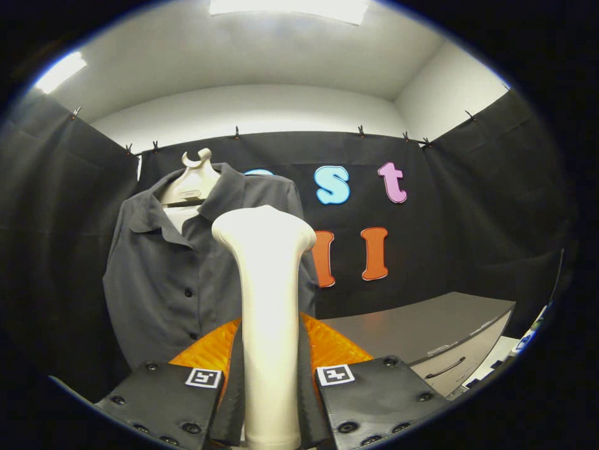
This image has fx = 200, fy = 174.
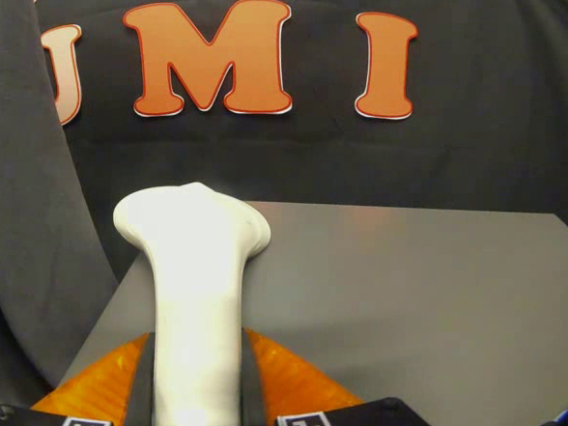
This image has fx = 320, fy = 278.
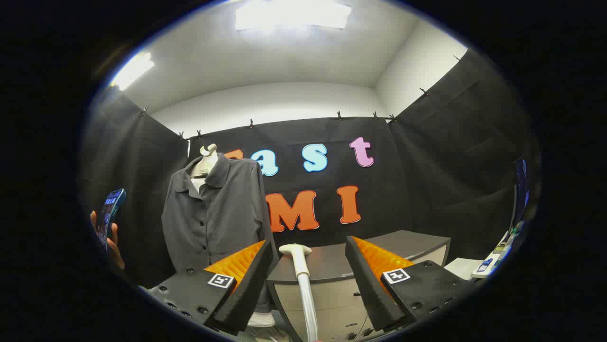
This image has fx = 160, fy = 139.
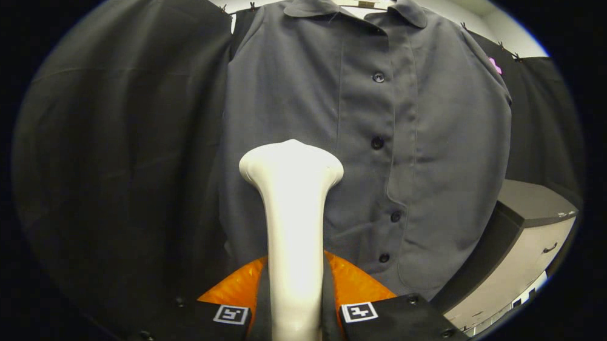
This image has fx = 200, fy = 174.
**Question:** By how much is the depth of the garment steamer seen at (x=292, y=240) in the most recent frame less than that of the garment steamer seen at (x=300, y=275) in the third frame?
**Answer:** 7.2 inches.

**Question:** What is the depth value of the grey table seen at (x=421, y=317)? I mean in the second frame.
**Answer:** 7.8 inches.

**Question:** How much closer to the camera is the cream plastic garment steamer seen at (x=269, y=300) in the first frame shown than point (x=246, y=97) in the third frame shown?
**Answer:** 78.3 inches.

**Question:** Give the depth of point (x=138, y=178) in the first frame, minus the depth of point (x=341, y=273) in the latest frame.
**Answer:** 37.9 inches.

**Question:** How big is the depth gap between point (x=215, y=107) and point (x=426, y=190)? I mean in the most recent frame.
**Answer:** 26.7 inches.

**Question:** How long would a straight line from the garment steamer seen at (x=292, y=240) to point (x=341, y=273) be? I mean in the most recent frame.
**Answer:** 1.5 inches.

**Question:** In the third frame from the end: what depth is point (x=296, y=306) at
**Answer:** 7.8 inches.

